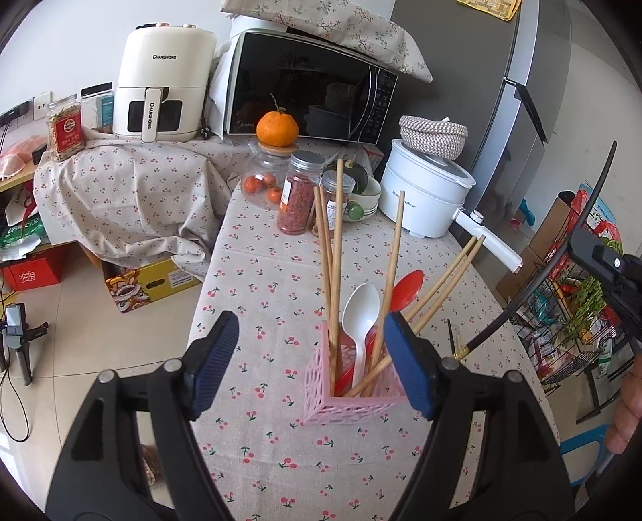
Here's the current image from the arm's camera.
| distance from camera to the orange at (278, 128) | 16 in |
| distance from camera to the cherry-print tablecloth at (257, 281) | 14 in |
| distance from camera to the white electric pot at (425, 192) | 19 in |
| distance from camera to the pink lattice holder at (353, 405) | 6 in |
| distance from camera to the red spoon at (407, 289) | 8 in |
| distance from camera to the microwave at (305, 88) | 19 in |
